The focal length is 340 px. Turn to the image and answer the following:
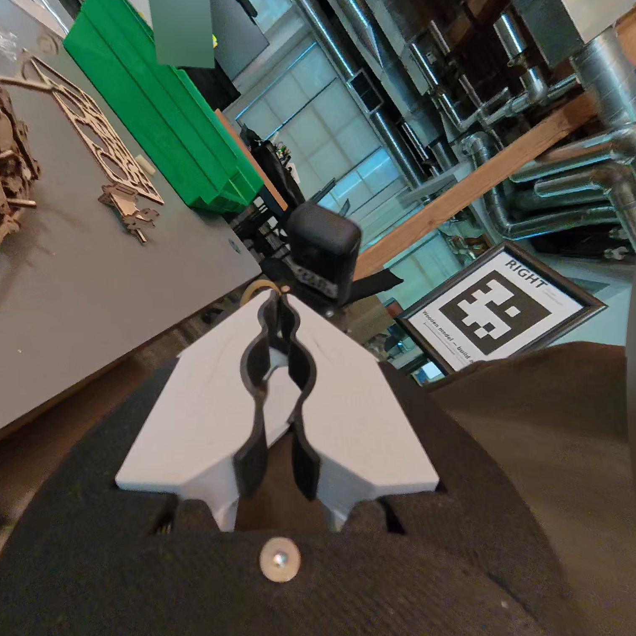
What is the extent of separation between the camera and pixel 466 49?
3.961m

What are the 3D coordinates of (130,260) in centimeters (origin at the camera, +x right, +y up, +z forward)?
(-15.3, 4.7, 26.2)

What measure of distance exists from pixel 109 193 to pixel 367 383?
29.2 centimetres

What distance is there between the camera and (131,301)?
9.11 inches

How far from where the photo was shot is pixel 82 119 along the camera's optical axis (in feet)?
1.124

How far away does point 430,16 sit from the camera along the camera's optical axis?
13.594 ft

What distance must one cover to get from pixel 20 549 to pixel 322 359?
7.3 centimetres

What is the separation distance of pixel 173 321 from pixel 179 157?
0.320 meters

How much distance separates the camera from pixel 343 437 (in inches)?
2.89

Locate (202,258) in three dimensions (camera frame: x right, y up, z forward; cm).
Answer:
(-14.6, 7.4, 41.4)

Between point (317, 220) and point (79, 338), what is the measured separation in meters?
0.147

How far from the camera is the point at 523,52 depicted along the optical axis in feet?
8.256

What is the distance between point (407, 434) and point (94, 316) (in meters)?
0.193

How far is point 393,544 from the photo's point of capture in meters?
0.052

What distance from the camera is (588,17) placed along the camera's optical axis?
2078mm

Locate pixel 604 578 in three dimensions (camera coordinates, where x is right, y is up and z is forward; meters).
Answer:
(0.101, -0.093, 0.128)

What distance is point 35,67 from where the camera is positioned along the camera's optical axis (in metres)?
0.318
